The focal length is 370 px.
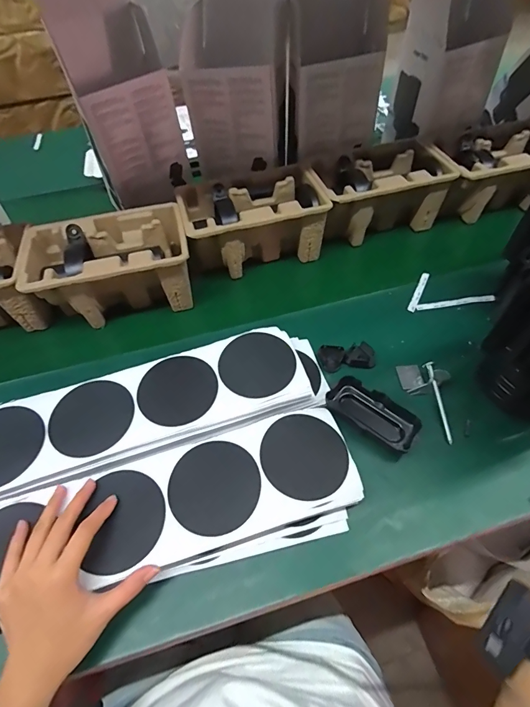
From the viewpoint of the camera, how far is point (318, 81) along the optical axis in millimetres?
608

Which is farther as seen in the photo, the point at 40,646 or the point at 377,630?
the point at 377,630

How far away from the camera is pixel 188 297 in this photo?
0.578 metres

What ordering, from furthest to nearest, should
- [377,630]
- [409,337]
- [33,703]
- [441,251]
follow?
[377,630] > [441,251] > [409,337] > [33,703]

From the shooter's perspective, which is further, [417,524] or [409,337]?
[409,337]

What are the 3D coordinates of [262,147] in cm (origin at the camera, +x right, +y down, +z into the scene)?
(-0.5, -37.9, 68.4)

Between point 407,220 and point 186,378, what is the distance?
52.2cm

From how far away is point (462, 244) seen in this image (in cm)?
70.6

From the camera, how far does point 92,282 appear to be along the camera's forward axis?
504 mm

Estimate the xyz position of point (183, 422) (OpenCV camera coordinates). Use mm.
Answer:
(-92, 77, 417)

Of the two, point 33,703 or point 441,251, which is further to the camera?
point 441,251

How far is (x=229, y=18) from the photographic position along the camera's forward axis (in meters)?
0.645

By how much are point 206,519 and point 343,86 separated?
695 mm

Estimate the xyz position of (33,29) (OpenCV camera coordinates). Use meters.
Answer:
(-0.797, -1.114, 1.281)

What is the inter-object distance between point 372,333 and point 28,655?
1.656 feet

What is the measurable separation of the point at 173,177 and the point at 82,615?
0.690 meters

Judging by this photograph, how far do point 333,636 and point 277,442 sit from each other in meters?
0.264

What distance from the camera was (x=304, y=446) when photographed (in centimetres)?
41.2

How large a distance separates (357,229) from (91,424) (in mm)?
512

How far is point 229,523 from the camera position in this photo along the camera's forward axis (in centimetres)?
36.7

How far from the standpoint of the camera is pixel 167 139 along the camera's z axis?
664mm

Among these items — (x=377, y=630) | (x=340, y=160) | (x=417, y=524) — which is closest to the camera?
(x=417, y=524)

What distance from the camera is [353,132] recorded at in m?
0.704
